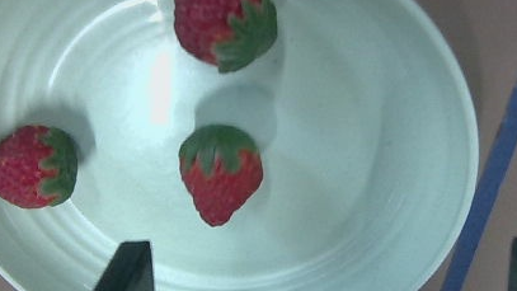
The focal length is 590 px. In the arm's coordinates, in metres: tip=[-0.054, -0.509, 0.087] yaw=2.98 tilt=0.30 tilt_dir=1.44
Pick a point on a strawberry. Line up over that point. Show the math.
Strawberry: pixel (29, 168)
Where the gripper would land: (318, 112)
Error right in the image ≈ -0.104 m
Error up in the image ≈ -0.009 m
Image right, in the arm's axes = (cos(yaw), sin(yaw)) = (cos(2.98), sin(2.98)) = (-0.987, 0.161)
Image up, in the arm's axes = (-sin(yaw), cos(yaw)) = (-0.161, -0.987)
Move = error right × image right + error up × image up = -0.104 × (-0.987, 0.161) + (-0.009) × (-0.161, -0.987) = (0.104, -0.008) m
New position = tip + move = (-0.054, -0.509) + (0.104, -0.008) = (0.050, -0.517) m
Distance to move = √(0.104² + (-0.008)²) = 0.104 m
Lined up to begin with (within 0.02 m)? 0.104 ≥ 0.02, so no
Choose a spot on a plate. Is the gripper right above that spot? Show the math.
Plate: pixel (357, 111)
Where the gripper would land: (318, 112)
Error right in the image ≈ 0.015 m
Error up in the image ≈ 0.000 m
Image right, in the arm's axes = (cos(yaw), sin(yaw)) = (cos(2.98), sin(2.98)) = (-0.987, 0.161)
Image up, in the arm's axes = (-sin(yaw), cos(yaw)) = (-0.161, -0.987)
Move = error right × image right + error up × image up = 0.015 × (-0.987, 0.161) + 0.000 × (-0.161, -0.987) = (-0.015, 0.002) m
New position = tip + move = (-0.054, -0.509) + (-0.015, 0.002) = (-0.069, -0.507) m
Distance to move = √((-0.015)² + 0.002²) = 0.015 m
Lined up (within 0.02 m)? 0.015 < 0.02, so yes
